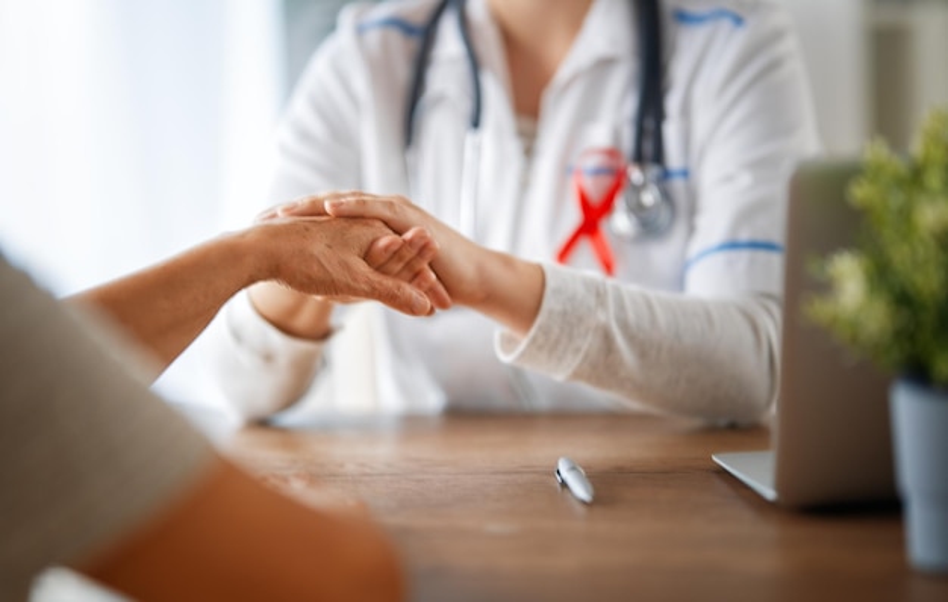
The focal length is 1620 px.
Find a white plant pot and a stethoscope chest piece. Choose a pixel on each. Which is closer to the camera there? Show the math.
White plant pot: at (923, 471), depth ≈ 76.6 cm
Stethoscope chest piece: at (644, 203), depth ≈ 131.8 cm
Comparison: 76.6 < 131.8
Closer: white plant pot
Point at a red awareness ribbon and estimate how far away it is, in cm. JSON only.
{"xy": [597, 206], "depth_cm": 133.4}
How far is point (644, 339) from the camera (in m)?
1.143
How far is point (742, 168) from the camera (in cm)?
128.8
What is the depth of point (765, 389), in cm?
118.7
